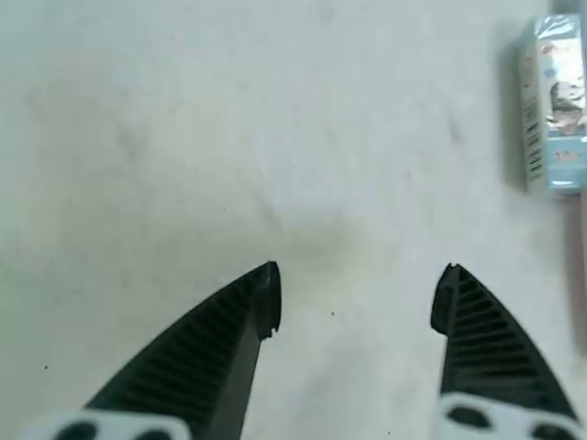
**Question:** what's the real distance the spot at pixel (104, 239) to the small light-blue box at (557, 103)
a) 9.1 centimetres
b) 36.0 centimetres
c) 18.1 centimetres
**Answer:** c)

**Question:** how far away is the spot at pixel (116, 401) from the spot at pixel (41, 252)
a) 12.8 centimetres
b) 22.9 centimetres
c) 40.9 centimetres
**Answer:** a)

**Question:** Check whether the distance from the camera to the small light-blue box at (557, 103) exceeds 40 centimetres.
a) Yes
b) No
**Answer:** b)

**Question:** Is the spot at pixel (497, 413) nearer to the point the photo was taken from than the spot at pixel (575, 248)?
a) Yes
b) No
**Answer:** a)

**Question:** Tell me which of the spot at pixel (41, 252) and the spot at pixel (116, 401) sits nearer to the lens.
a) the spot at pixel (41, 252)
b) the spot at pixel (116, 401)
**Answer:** b)

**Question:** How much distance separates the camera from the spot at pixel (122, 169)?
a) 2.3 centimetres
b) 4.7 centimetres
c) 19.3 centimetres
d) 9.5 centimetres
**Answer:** c)

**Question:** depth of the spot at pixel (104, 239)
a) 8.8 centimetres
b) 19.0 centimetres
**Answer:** b)

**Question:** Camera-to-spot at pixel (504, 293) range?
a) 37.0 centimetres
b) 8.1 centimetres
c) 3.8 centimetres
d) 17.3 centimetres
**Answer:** d)

